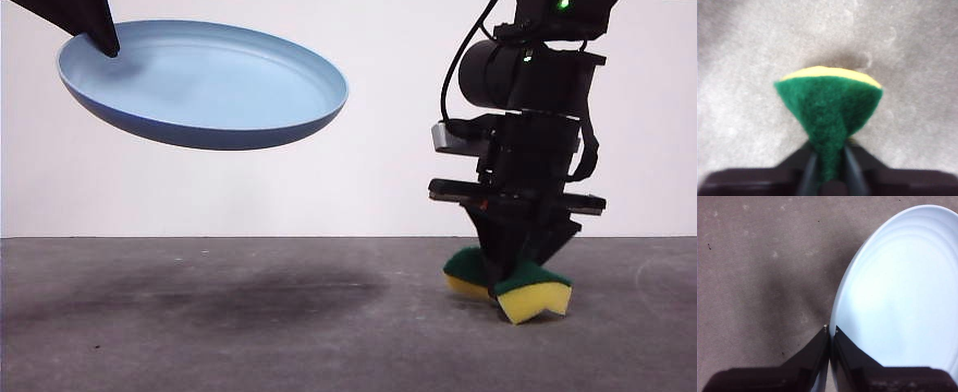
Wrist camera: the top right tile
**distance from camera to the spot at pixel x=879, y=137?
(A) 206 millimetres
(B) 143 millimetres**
(B)

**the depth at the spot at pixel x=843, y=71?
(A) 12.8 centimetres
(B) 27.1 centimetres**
(A)

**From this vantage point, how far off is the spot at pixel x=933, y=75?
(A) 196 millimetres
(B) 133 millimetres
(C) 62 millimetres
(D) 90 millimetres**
(B)

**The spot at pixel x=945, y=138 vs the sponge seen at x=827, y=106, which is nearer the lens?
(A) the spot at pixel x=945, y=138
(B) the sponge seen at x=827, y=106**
(B)

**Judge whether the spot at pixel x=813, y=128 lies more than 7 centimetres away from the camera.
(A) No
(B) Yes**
(B)

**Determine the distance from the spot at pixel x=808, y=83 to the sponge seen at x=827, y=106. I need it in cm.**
1.6 centimetres

